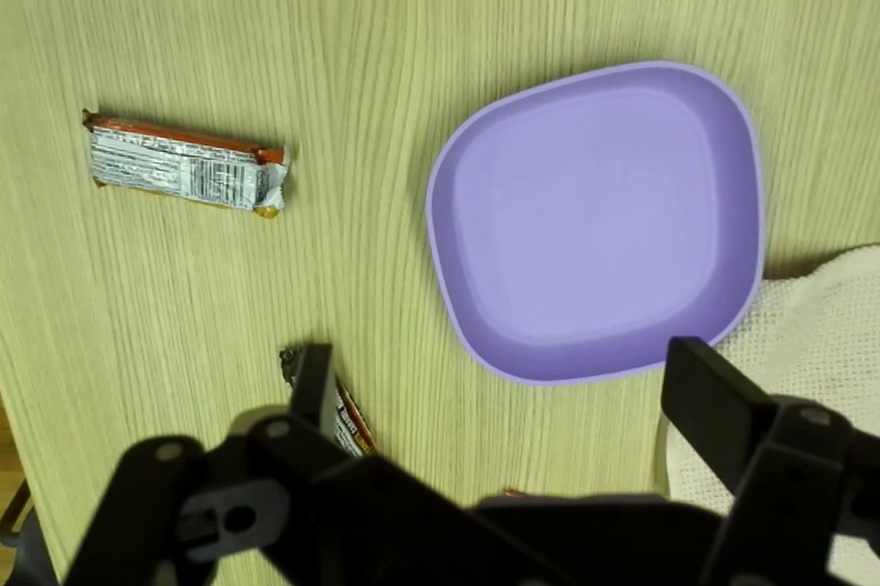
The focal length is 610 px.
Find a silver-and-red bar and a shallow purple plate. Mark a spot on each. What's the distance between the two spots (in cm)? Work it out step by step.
Silver-and-red bar: pixel (177, 166), depth ≈ 35.7 cm
Shallow purple plate: pixel (586, 222), depth ≈ 38.0 cm
Gap in the image plane ≈ 24.7 cm
Depth gap = 38.0 - 35.7 = 2.3 cm
Distance = √(gap in the image plane² + depth gap²) = √(24.7² + 2.3²) = 24.8 cm
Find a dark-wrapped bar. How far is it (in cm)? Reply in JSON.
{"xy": [356, 425], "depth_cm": 43.8}
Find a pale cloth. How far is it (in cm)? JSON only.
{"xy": [850, 345], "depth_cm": 39.6}
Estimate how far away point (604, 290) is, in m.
0.40
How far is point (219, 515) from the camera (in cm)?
10.4
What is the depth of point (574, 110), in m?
0.35
